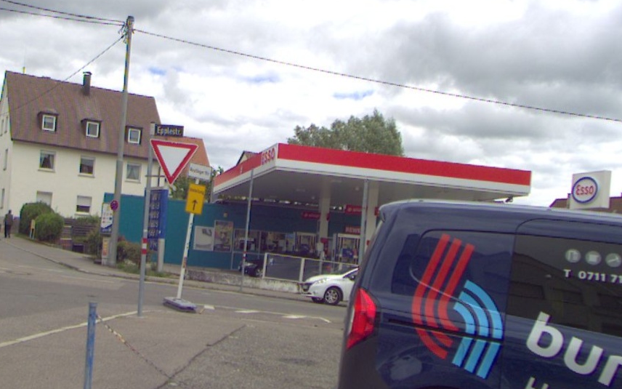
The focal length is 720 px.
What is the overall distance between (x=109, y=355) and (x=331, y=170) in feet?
74.2

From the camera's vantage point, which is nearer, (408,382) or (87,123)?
(408,382)

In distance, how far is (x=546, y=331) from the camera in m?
4.21

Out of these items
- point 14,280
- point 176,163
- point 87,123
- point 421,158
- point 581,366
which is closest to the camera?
point 581,366

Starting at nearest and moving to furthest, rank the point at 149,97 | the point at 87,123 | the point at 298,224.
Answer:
the point at 298,224 < the point at 87,123 < the point at 149,97

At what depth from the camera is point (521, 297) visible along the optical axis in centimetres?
425

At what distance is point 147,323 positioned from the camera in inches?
417

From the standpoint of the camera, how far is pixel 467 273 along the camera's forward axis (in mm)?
4397

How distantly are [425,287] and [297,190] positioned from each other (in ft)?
111

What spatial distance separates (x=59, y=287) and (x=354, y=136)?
39.8 meters

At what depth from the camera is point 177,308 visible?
15.2 m

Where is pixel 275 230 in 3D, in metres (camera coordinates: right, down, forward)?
(-2.28, 2.11, 43.73)

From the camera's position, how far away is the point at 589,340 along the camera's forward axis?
4.15 metres

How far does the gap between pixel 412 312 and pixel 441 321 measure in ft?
0.55

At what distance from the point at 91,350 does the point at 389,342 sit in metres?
4.43

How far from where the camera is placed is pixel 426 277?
441 centimetres

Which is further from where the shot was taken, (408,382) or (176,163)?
(176,163)

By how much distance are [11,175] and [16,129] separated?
3350 millimetres

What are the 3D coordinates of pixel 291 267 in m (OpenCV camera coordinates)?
(-0.82, 2.83, 28.85)

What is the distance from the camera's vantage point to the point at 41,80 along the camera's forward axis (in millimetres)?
55132

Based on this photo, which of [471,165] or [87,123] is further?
[87,123]

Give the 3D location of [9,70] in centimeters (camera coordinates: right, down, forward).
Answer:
(-2367, -951, 5423)

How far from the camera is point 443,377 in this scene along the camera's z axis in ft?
13.9
